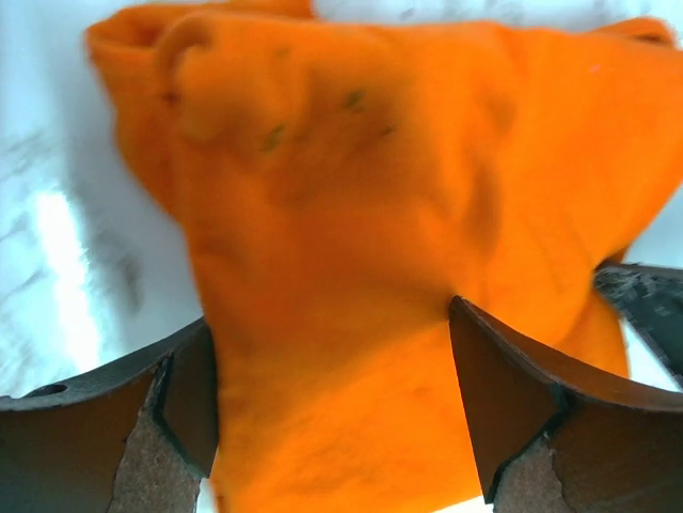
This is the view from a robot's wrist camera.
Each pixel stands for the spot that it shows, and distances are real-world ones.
<question>Work out how far pixel (324, 41) is from pixel (128, 405). Roughly is fine. Use a full sentence.</question>
<answer>Going straight from pixel (324, 41) to pixel (128, 405) covers 4 inches.</answer>
<question>From this vantage point, how far off is pixel (324, 41)? Roughly is fine. Use a full sentence.</question>
<answer>Relative to the camera, pixel (324, 41) sits at a depth of 5 inches.</answer>
<question>Which is further off, pixel (128, 405) or pixel (236, 298)? Use a full sentence.</question>
<answer>Looking at pixel (128, 405) and pixel (236, 298), the one further back is pixel (236, 298).</answer>
<question>Is the camera more than 3.1 inches away from pixel (122, 109)? Write 1 for yes and 0 for no.</question>
<answer>1</answer>
<question>Pixel (269, 375) — depth? Roughly is fine. Use a full sentence.</question>
<answer>Seen from the camera, pixel (269, 375) lies at a depth of 5 inches.</answer>
